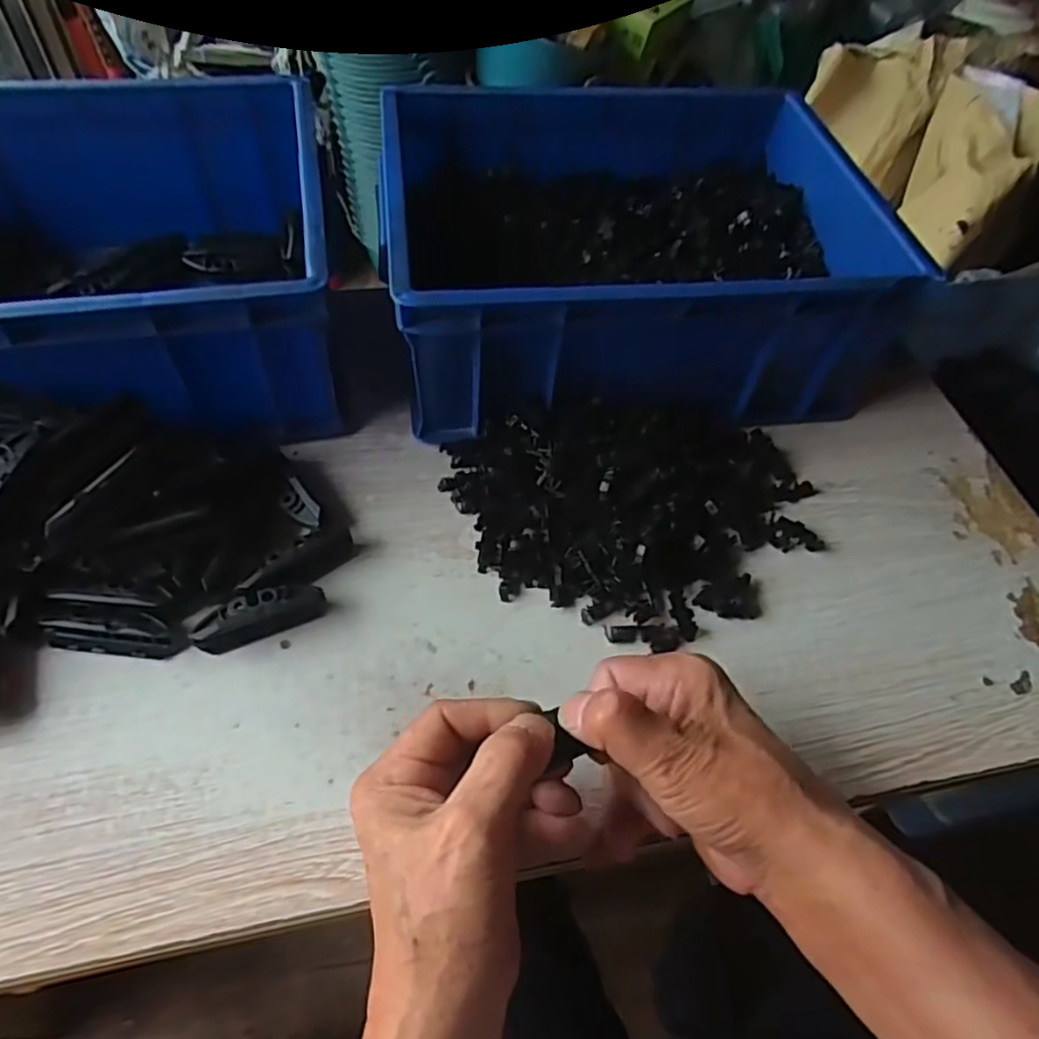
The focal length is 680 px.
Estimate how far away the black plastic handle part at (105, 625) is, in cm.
37.3
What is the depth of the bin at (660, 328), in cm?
51.2
